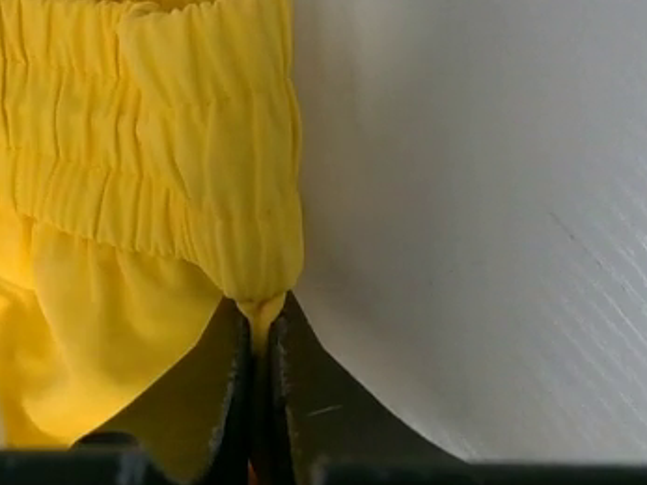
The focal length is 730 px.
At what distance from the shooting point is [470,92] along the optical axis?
0.156 m

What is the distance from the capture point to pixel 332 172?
0.170m

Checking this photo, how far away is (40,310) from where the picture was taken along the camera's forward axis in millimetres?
184

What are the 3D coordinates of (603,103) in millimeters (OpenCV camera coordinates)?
(53, -26, 147)

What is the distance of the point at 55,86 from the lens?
161 millimetres

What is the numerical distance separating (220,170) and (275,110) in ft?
0.055

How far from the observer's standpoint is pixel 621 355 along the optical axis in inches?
6.12

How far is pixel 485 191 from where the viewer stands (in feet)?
0.520

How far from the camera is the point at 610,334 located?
15.5cm

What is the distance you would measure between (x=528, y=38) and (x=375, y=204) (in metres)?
0.046

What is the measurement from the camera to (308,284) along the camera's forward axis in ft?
0.585

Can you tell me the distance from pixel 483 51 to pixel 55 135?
9.5cm

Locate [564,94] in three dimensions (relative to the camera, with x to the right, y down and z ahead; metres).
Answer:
(0.046, -0.029, 0.149)

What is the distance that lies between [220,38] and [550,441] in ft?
0.365

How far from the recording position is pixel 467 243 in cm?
16.2

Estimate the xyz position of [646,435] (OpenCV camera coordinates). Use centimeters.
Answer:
(6.6, 4.0, 15.7)

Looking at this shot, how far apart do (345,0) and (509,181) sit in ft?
0.170
